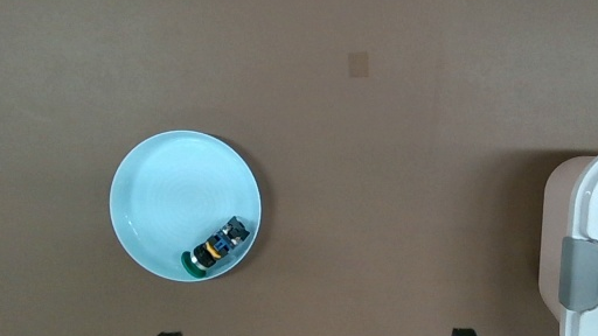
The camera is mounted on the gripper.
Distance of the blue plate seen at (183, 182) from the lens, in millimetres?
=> Roughly 558 mm.
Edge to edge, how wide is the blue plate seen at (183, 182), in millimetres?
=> My estimate is 186 mm.
